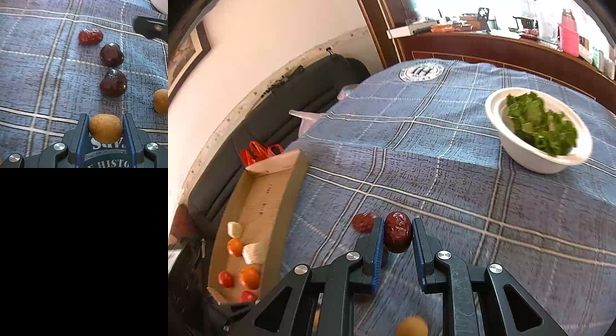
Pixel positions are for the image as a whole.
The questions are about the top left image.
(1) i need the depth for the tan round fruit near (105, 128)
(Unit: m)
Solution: 0.110 m.
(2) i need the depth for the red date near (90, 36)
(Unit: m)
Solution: 0.177 m.
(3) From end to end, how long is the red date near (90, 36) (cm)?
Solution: 3.1 cm.
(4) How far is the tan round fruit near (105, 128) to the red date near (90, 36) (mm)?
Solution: 112 mm.
